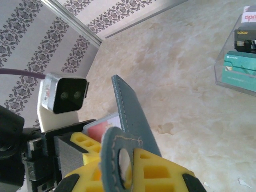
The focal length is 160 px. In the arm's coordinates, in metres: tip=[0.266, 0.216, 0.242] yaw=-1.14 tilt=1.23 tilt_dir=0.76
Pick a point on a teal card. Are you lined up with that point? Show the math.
Teal card: at (240, 74)
Where the gripper would land if lowered vertically: (232, 191)
Offset right in the image ≈ 0.081 m
Offset up in the image ≈ 0.163 m
Image right, in the arm's axes = (cos(yaw), sin(yaw)) = (cos(-1.14), sin(-1.14)) = (0.418, -0.909)
Image up, in the arm's axes = (-sin(yaw), cos(yaw)) = (0.909, 0.418)
Move = offset right × image right + offset up × image up = 0.081 × (0.418, -0.909) + 0.163 × (0.909, 0.418) = (0.182, -0.005) m
Goal = tip + move = (0.266, 0.216) + (0.182, -0.005) = (0.448, 0.211) m
Length of the move = √(0.182² + (-0.005)²) = 0.182 m
Lined up (within 0.02 m)? 0.182 ≥ 0.02, so no
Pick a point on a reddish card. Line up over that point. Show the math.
Reddish card: at (100, 128)
Where the gripper would land if lowered vertically: (232, 191)
Offset right in the image ≈ -0.062 m
Offset up in the image ≈ 0.047 m
Image right, in the arm's axes = (cos(yaw), sin(yaw)) = (cos(-1.14), sin(-1.14)) = (0.418, -0.909)
Image up, in the arm's axes = (-sin(yaw), cos(yaw)) = (0.909, 0.418)
Move = offset right × image right + offset up × image up = -0.062 × (0.418, -0.909) + 0.047 × (0.909, 0.418) = (0.017, 0.076) m
Goal = tip + move = (0.266, 0.216) + (0.017, 0.076) = (0.283, 0.292) m
Length of the move = √(0.017² + 0.076²) = 0.078 m
Lined up before the move (within 0.02 m)? 0.078 ≥ 0.02, so no
